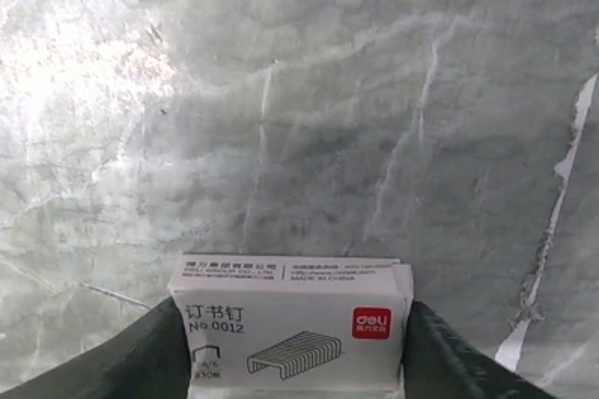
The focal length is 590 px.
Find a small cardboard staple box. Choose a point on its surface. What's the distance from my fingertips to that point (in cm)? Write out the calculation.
Where the fingertips would meet: pixel (301, 311), depth ≈ 14.9 cm
Small cardboard staple box: pixel (271, 321), depth ≈ 13.3 cm
Ahead = object depth − fingertip depth = 13.3 − 14.9 = -1.6 cm
Right of the fingertips ≈ -0.6 cm
Down from the fingertips ≈ 0.0 cm
Total distance = √(ahead² + right² + down²) = √((-1.6)² + (-0.6)² + 0.0²) = 1.7 cm
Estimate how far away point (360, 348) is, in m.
0.137
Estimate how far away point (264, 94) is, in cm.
12.2
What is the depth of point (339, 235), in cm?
14.0
